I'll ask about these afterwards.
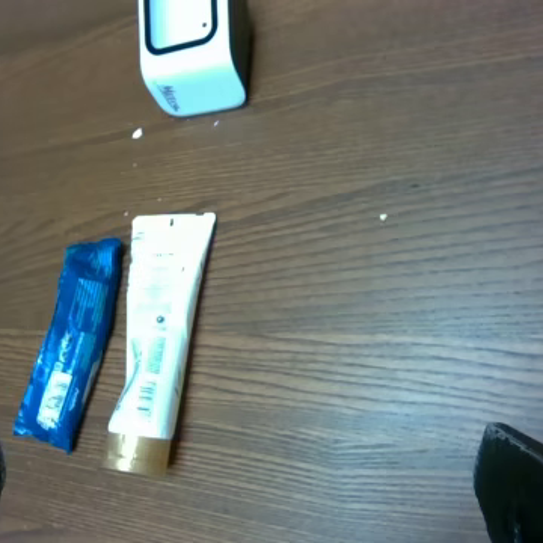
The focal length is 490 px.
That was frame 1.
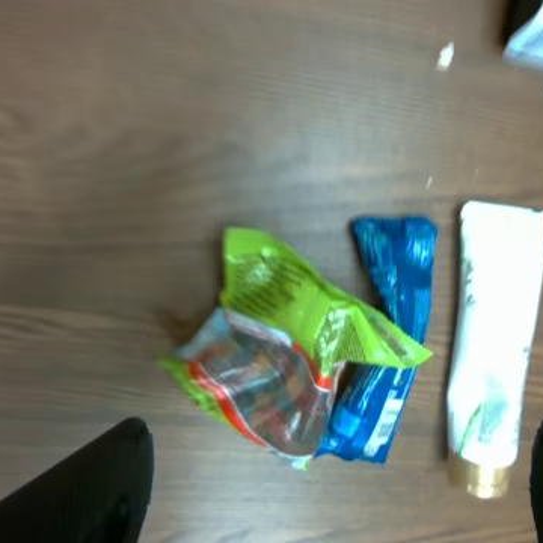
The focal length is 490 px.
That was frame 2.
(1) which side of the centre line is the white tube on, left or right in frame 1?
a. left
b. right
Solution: a
